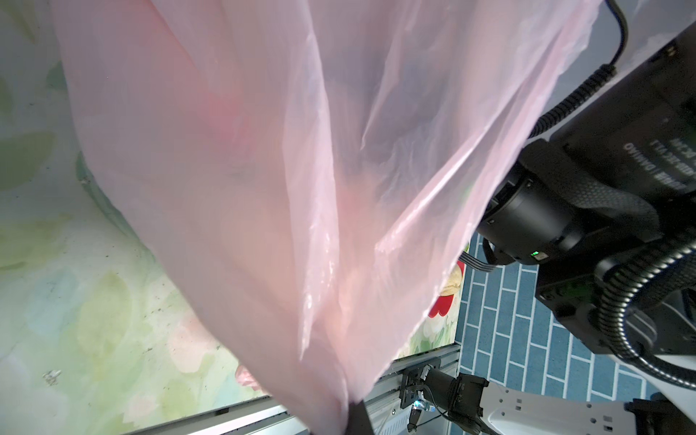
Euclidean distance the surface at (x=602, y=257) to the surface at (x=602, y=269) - 7 mm
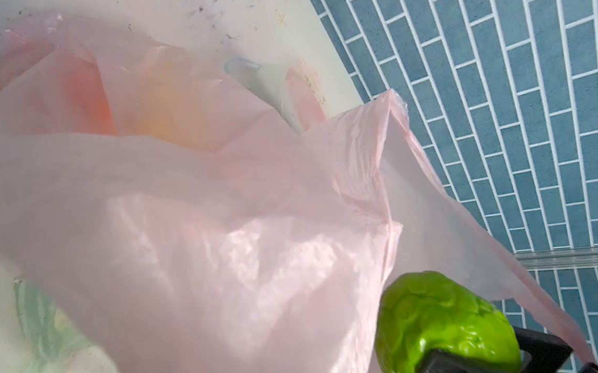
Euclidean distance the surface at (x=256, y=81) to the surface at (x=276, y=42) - 87 mm
